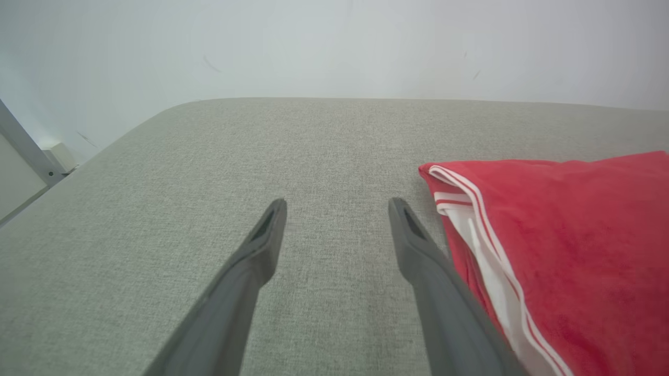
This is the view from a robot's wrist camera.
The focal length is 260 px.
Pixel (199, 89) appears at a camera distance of 59.8 cm.
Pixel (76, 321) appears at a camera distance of 14.7 cm.
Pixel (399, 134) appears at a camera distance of 28.8 cm.
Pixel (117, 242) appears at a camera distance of 18.8 cm.
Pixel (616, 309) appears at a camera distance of 11.8 cm.
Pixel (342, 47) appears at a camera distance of 53.5 cm.
